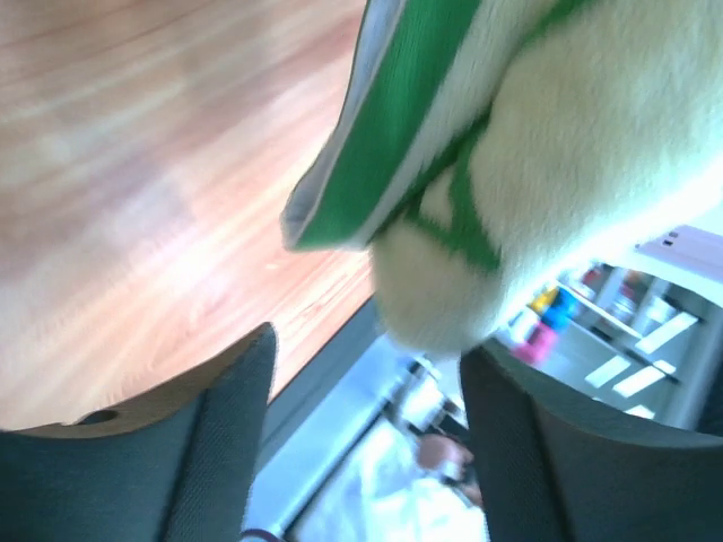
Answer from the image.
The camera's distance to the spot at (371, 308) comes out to 43.6cm.
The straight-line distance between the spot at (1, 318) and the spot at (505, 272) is 13.8cm.
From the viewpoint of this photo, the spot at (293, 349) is 33.4cm away.
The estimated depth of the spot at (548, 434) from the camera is 7.3cm.
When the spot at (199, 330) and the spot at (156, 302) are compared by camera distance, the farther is the spot at (199, 330).
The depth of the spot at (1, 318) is 12.4cm.
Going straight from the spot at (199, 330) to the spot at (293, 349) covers 12.7cm.
